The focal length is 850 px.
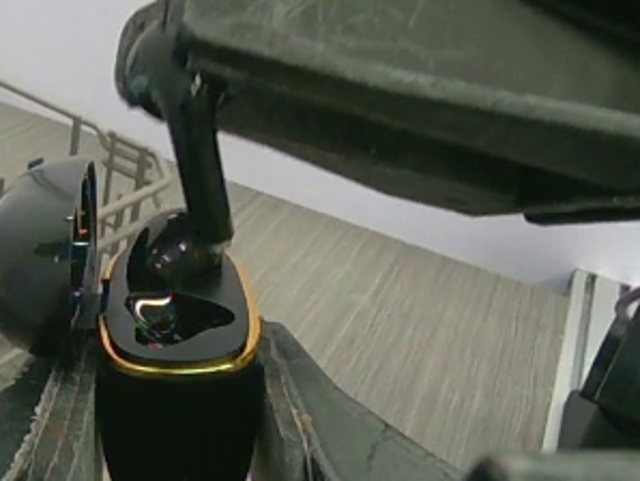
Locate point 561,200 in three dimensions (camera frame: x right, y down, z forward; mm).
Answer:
(40, -7, 149)

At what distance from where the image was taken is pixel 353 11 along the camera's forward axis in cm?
10.6

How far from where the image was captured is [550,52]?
0.121 metres

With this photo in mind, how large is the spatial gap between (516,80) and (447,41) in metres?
0.012

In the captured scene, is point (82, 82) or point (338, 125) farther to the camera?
point (82, 82)

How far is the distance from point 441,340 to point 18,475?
0.605m

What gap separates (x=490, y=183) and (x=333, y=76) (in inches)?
2.02

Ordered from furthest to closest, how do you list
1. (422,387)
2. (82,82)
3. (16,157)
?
1. (82,82)
2. (16,157)
3. (422,387)

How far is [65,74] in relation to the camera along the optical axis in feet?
2.949

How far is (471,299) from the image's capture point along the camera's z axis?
28.80 inches

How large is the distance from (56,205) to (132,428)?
3.2 cm

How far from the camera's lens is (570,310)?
2.475ft

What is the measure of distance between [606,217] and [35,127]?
777 millimetres

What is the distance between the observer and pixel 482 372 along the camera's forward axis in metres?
0.641

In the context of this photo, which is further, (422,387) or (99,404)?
(422,387)

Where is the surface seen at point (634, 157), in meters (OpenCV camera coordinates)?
(0.041, -0.011, 0.117)

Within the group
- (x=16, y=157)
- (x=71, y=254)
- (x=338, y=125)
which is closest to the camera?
(x=71, y=254)

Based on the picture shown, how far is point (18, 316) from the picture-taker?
0.332 ft

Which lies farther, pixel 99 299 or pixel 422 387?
pixel 422 387

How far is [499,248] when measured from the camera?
82.1 centimetres

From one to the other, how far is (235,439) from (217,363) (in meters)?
0.013

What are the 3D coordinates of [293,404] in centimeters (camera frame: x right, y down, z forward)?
(-0.3, 2.0, 10.1)

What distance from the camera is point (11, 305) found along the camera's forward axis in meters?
0.100
